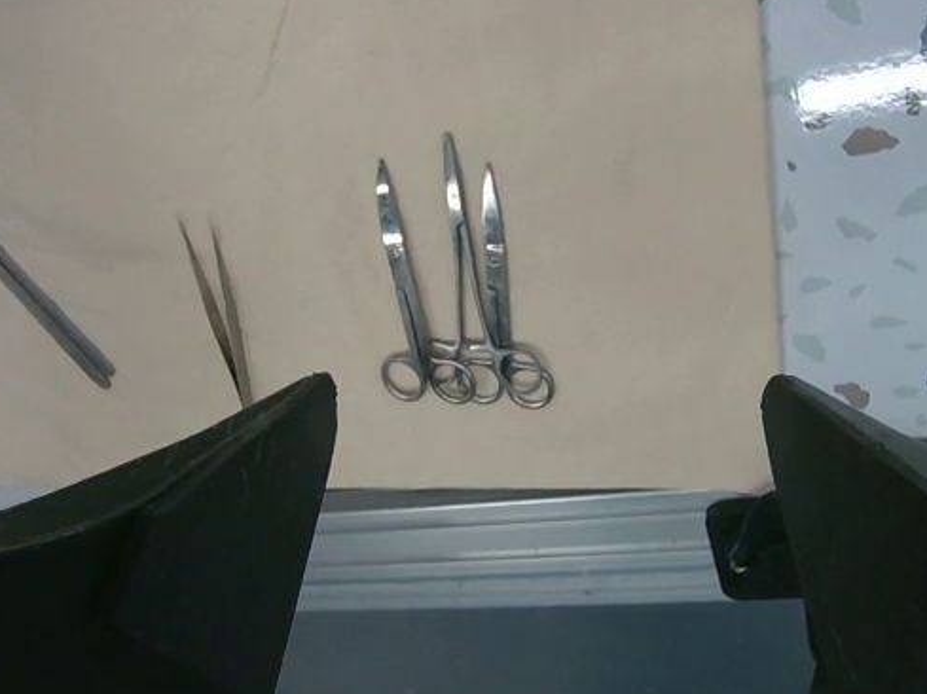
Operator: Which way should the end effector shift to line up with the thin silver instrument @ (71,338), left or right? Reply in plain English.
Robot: From the hand's current position, the thin silver instrument @ (71,338) is to the left.
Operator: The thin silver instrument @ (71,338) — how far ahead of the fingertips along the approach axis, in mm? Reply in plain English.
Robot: Measured along the approach axis, the fingertips are short of the thin silver instrument @ (71,338) by 187mm.
